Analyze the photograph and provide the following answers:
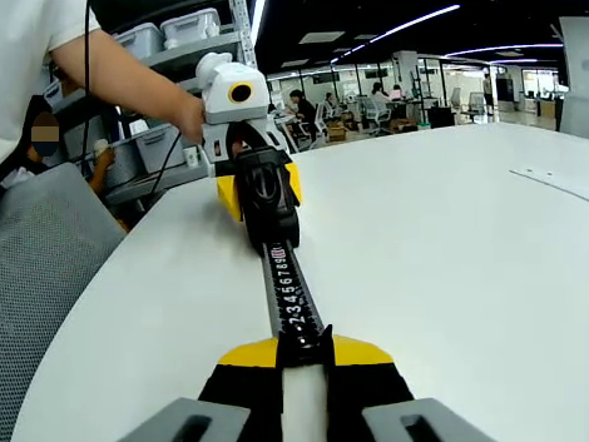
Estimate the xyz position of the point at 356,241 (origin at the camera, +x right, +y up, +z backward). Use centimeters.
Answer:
(5.2, -1.7, -21.7)

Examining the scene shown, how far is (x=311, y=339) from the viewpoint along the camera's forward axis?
11.5cm

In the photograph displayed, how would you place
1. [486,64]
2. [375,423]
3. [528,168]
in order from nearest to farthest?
[375,423] < [528,168] < [486,64]

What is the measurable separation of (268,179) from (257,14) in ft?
12.892

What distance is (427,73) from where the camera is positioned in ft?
15.448

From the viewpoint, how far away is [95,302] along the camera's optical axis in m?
0.197

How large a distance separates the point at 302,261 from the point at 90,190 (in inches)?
14.42

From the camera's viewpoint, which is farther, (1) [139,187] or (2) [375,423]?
(1) [139,187]

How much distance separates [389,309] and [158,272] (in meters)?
0.211

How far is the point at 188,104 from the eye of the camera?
1.078 feet

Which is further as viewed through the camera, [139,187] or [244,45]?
[139,187]

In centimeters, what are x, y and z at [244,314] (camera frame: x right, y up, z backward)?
(-3.2, -6.1, -16.2)

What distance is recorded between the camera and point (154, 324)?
6.42 inches

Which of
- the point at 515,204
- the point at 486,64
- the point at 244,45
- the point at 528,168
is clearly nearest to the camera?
the point at 515,204

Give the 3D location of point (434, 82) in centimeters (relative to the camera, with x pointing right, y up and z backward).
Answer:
(311.8, 312.7, -476.5)

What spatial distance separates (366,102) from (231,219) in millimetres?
5456

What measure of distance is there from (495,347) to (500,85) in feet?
22.454

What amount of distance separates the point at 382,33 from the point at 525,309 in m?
6.013

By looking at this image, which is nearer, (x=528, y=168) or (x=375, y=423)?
(x=375, y=423)

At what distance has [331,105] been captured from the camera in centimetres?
530.7

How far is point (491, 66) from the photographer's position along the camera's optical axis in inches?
166.01

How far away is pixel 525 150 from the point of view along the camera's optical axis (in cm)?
36.3

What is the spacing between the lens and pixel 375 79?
5187mm
